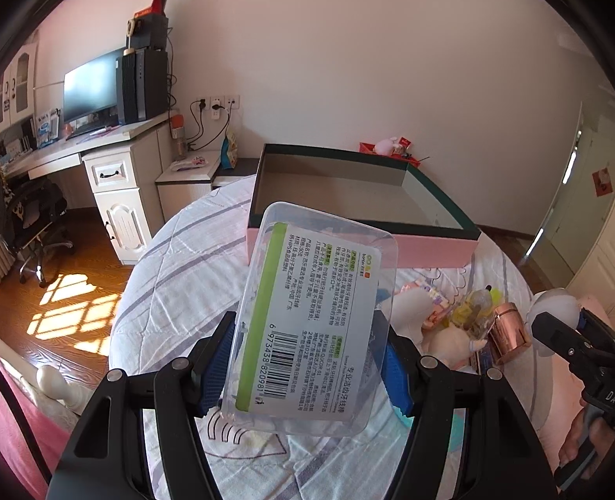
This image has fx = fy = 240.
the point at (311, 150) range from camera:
39.8 centimeters
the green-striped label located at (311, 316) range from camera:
8.0 centimeters
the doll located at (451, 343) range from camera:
15.8 centimeters
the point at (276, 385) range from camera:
7.1 centimeters
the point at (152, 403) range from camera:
5.6 centimeters
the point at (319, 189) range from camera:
38.4 centimeters
